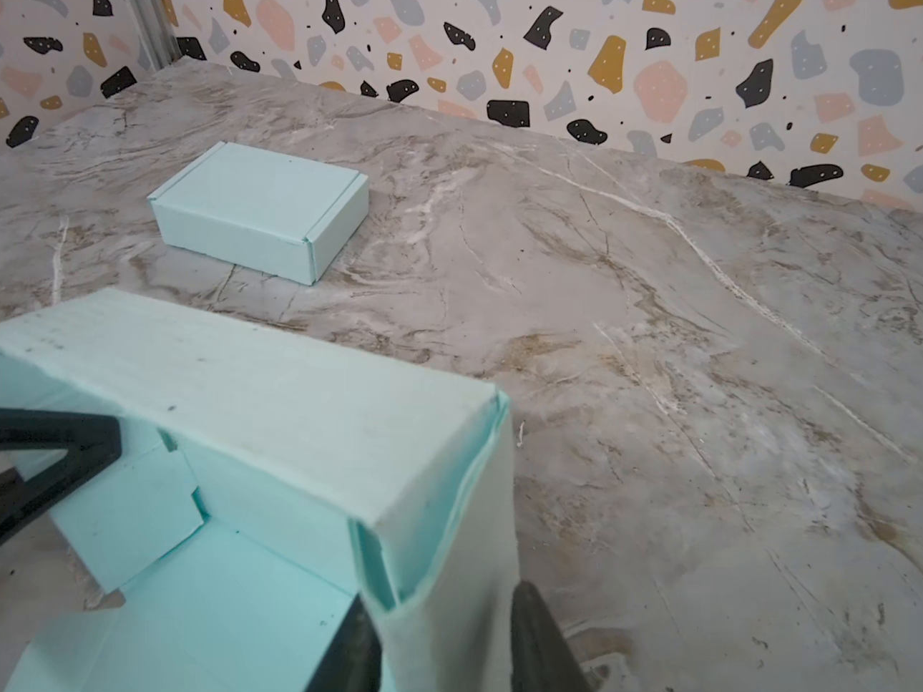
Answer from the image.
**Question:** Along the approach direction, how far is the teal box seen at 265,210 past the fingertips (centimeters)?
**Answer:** 33.8

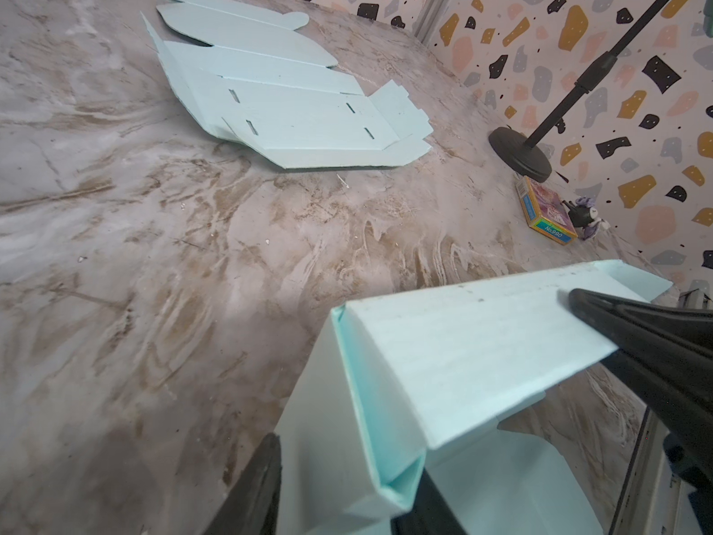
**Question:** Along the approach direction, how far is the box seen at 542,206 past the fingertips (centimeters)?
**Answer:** 32.4

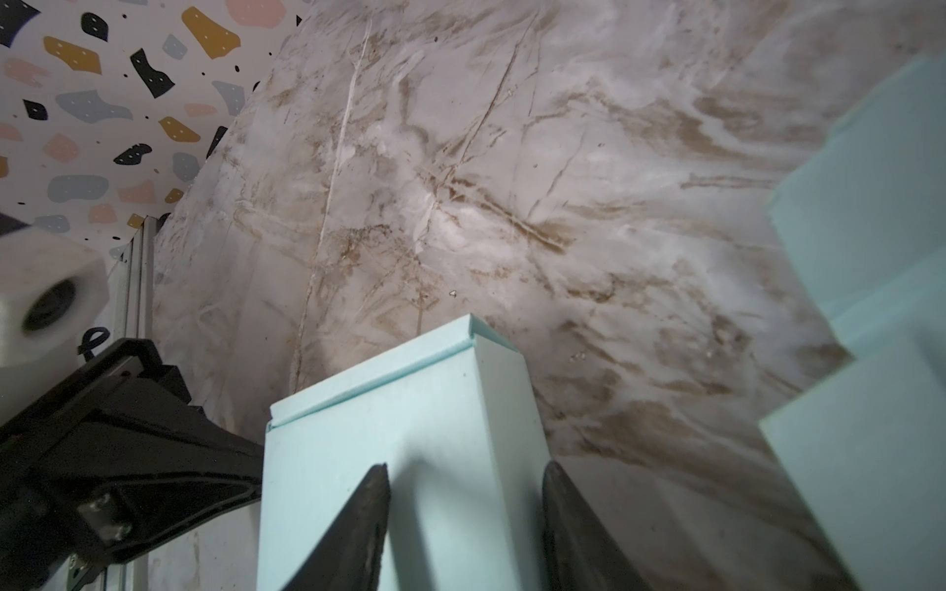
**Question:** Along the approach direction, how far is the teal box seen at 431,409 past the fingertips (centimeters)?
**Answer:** 1.1

